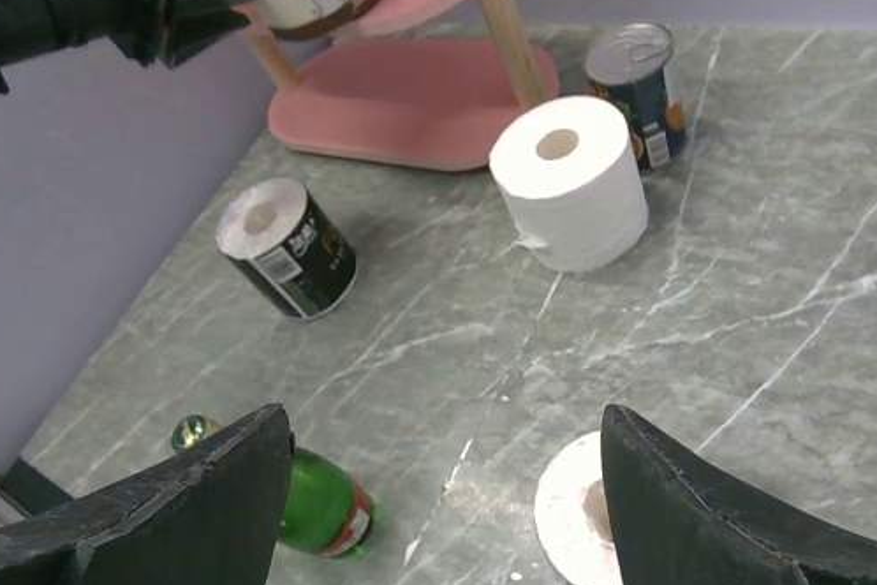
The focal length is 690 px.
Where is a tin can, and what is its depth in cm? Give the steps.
Pixel: (627, 66)
Edges: (624, 27), (648, 169)
Apparent size = √((648 − 624)² + (169 − 27)²) = 144 px
Real size ≈ 12.2 cm
Distance = focal length × real size / apparent size = 690 × 12.2 / 144 = 58.5 cm
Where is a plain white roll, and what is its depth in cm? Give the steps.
Pixel: (562, 162)
Edges: (542, 104), (605, 263)
Apparent size = √((605 − 542)² + (263 − 104)²) = 171 px
Real size ≈ 14.3 cm
Distance = focal length × real size / apparent size = 690 × 14.3 / 171 = 57.7 cm
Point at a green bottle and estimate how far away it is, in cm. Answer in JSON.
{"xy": [331, 511], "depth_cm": 49.8}
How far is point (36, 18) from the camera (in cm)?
45.2
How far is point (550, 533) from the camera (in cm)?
38.6
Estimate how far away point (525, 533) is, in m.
0.503
